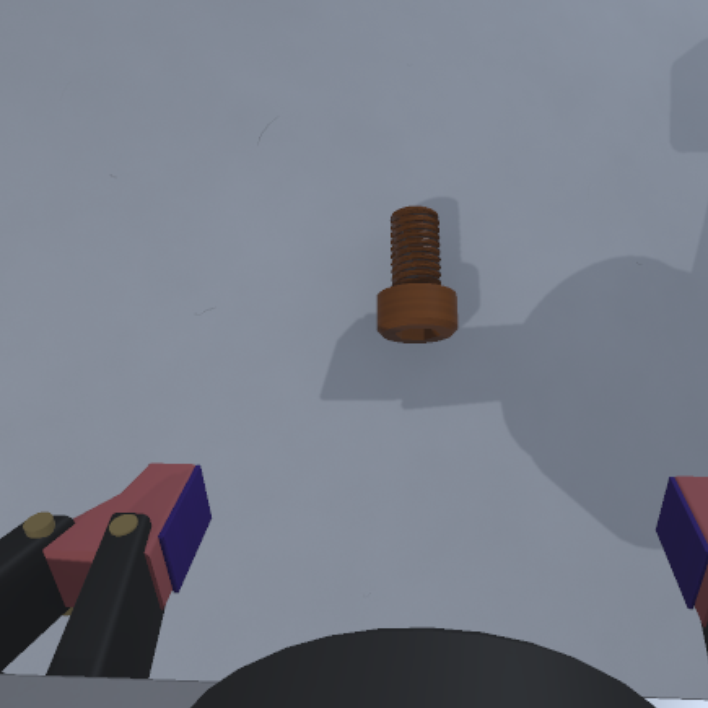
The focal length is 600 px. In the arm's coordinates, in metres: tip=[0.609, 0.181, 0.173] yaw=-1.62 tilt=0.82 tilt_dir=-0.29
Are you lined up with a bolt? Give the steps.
Bolt: pixel (414, 282)
Spot straight below the gripper: (359, 501)
Offset right in the picture ≈ 0.013 m
Offset up in the picture ≈ 0.079 m
Picture right, in the arm's axes = (cos(yaw), sin(yaw)) = (cos(-1.62), sin(-1.62)) = (-0.049, -0.999)
Picture up, in the arm's axes = (-sin(yaw), cos(yaw)) = (0.999, -0.049)
Move = offset right × picture right + offset up × picture up = 0.013 × (-0.049, -0.999) + 0.079 × (0.999, -0.049) = (0.078, -0.017) m
Goal = tip + move = (0.609, 0.181) + (0.078, -0.017) = (0.687, 0.164) m
Length of the move = √(0.078² + (-0.017)²) = 0.080 m
Lined up (within 0.02 m)? 0.080 ≥ 0.02, so no
